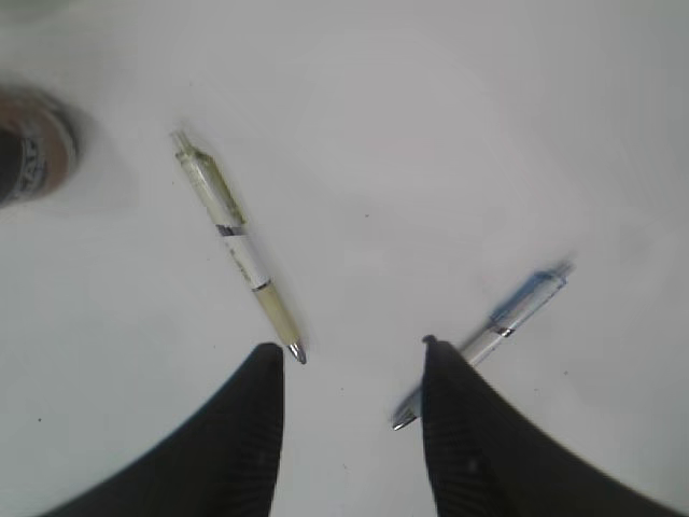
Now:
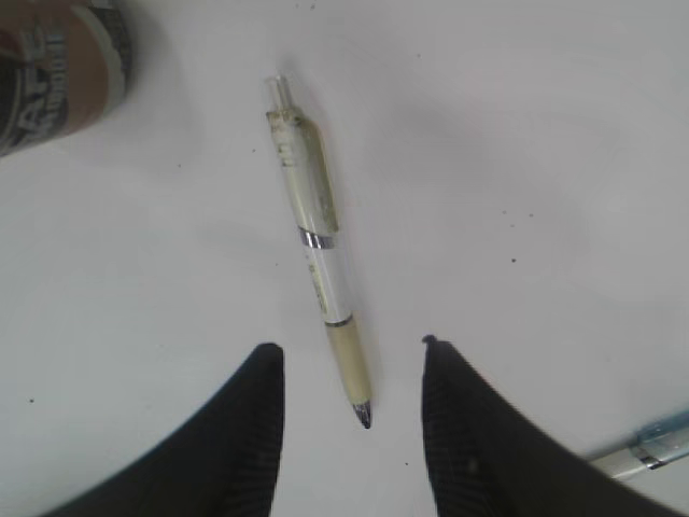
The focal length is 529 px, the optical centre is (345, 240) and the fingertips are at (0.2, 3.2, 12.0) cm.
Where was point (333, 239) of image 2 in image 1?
[243, 229]
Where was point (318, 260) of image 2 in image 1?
[235, 245]
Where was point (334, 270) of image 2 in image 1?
[249, 251]
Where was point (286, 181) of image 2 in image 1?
[199, 196]
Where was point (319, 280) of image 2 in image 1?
[239, 259]
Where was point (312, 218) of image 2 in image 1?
[224, 216]
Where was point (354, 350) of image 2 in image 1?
[278, 305]
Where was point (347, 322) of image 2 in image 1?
[267, 285]
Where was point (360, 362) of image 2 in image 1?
[284, 312]
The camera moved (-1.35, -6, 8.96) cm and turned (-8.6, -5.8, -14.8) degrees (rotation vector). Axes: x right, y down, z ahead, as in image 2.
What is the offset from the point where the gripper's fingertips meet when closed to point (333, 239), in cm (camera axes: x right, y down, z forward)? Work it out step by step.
Same point in image 1: (243, 229)
Lens distortion: small
Without the rotation = (243, 229) rotated by (8.6, 5.8, 14.8) degrees = (312, 131)
Parallax in y = 131 - 239 = -108 px
Pixels from centre = 131 - 240 = -109 px
Depth = (focal length * move down - pixels from centre * move ahead) / parallax = (529 * (-6) - (-109) * 8.96) / (-108) = (-3174 - (-976.64)) / (-108) = -2197.36 / (-108) = 20.3 cm
Right of the camera = (x - centre x) * depth / focal length = (333 - 345) * 20.3 / 529 = -0.5 cm
Down from the camera = (y - centre y) * depth / focal length = (239 - 240) * 20.3 / 529 = 0.0 cm
Offset = (right, down, depth) - fingertips = (-0.5, 0.0, 20.3) - (0.2, 3.2, 12.0) = (-0.7, -3.2, 8.3) cm
Is that point where the fingertips would close? no
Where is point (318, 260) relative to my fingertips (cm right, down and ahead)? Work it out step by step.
Same point in image 1: (235, 245)
Lens distortion: small
Without the rotation = (235, 245) rotated by (8.6, 5.8, 14.8) degrees = (301, 145)
Parallax in y = 145 - 260 = -115 px
Pixels from centre = 145 - 240 = -95 px
Depth = (focal length * move down - pixels from centre * move ahead) / parallax = (529 * (-6) - (-95) * 8.96) / (-115) = (-3174 - (-851.2)) / (-115) = -2322.8 / (-115) = 20.2 cm
Right of the camera = (x - centre x) * depth / focal length = (318 - 345) * 20.2 / 529 = -1.0 cm
Down from the camera = (y - centre y) * depth / focal length = (260 - 240) * 20.2 / 529 = 0.8 cm
Offset = (right, down, depth) - fingertips = (-1.0, 0.8, 20.2) - (0.2, 3.2, 12.0) = (-1.2, -2.4, 8.2) cm
Is that point where the fingertips would close? no
